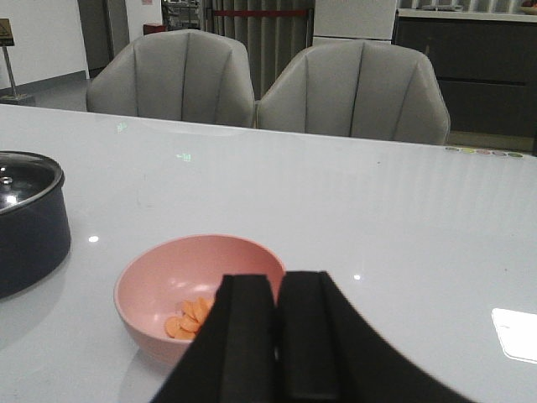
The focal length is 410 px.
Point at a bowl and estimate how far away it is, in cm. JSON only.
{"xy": [152, 286], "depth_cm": 38.0}
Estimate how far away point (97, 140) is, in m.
0.813
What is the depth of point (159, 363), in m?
0.326
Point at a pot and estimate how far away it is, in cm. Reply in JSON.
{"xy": [29, 222], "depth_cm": 37.9}
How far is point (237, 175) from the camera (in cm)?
67.0
